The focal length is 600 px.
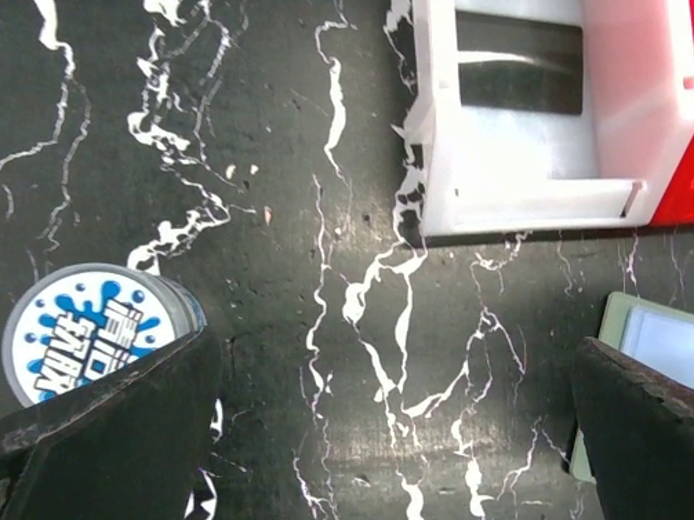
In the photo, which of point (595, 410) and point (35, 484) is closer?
point (35, 484)

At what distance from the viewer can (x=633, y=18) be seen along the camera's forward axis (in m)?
0.286

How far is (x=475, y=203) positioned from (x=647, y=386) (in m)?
0.180

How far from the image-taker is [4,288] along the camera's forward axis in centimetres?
30.0

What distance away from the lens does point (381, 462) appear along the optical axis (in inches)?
12.00

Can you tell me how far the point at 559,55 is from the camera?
32.9 centimetres

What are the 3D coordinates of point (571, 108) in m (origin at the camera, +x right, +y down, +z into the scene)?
(0.127, -0.086, 0.327)

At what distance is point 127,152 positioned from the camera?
0.310 metres

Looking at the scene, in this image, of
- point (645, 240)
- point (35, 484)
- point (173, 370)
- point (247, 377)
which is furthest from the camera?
point (645, 240)

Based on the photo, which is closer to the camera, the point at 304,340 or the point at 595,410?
the point at 595,410

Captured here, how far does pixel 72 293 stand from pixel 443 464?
19.5 centimetres

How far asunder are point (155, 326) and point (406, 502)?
0.525ft

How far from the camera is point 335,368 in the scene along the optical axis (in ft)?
1.009

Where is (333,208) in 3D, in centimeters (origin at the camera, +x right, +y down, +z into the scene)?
(-0.6, -2.6, 31.5)

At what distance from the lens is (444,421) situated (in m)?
0.309

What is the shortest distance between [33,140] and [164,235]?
0.255 feet

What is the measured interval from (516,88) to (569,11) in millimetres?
58

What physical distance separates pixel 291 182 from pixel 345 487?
0.521 ft

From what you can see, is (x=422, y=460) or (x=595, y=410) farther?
(x=422, y=460)

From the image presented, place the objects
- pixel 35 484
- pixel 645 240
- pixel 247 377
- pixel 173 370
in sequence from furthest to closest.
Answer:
pixel 645 240 > pixel 247 377 > pixel 173 370 > pixel 35 484

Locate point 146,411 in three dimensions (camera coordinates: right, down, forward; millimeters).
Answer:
(-36, 28, 111)

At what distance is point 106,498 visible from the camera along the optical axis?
0.097 meters

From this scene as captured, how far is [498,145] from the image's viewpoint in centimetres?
32.2
